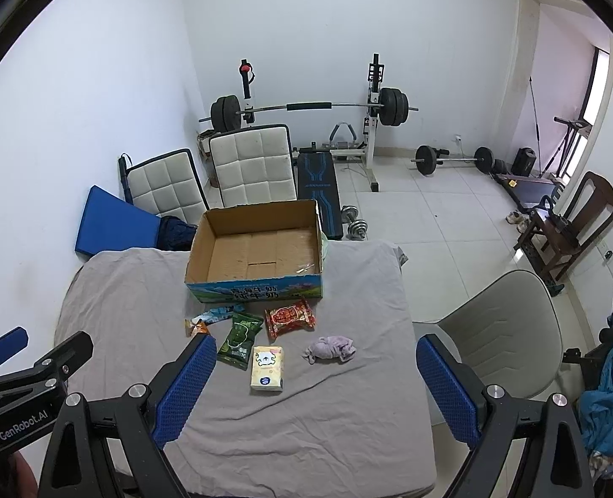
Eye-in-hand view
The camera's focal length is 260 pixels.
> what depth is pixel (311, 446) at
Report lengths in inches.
Roughly 16.5 in.
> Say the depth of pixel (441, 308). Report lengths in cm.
Roughly 136.9 cm.
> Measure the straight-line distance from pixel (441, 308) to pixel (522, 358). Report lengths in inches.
Roughly 36.3 in.
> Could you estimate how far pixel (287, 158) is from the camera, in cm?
Roughly 122.5 cm.
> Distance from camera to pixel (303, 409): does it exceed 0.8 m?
No.
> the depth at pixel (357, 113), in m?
Roughly 2.068 m.
